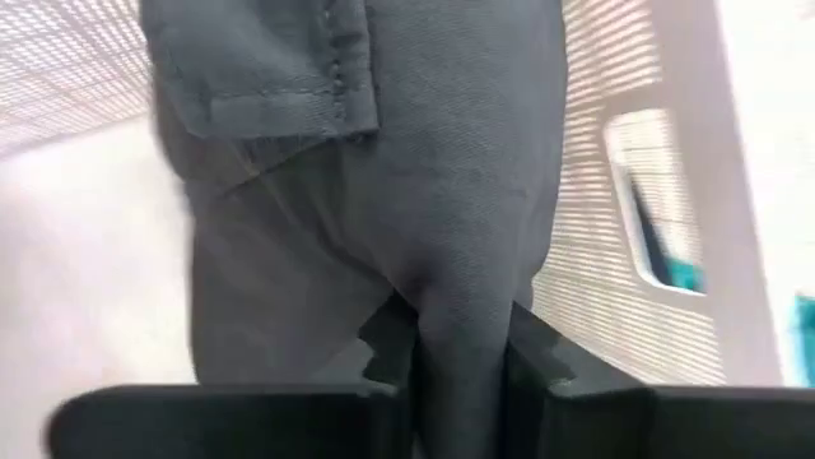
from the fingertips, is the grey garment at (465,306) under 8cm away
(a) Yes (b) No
(a) Yes
